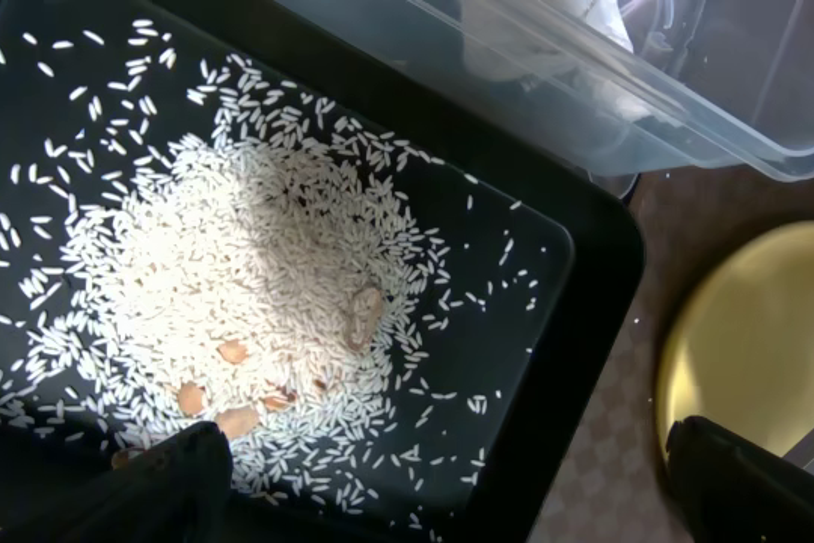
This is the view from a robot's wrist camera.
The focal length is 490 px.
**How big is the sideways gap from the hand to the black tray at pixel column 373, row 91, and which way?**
That's 0.028 meters left.

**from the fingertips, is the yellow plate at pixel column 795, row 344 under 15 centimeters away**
No.

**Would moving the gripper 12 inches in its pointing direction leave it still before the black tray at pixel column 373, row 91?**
No.

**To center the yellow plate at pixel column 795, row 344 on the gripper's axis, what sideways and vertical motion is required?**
Go 0.200 meters right and 0.086 meters down.

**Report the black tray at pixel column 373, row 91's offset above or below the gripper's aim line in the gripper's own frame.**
The gripper should go 0.052 meters up.

